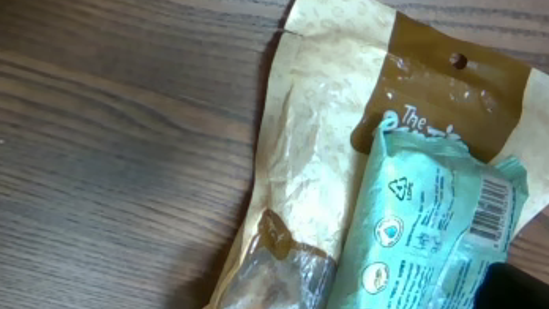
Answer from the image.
The answer for where the brown pouch at <368, 68> is vertically in the image relative to the teal packet at <442, 201> is up.
In image terms, to be aligned with the gripper, the brown pouch at <368, 68> must travel to the left.
Direction to move the gripper sideways, toward the teal packet at <442, 201>: right.
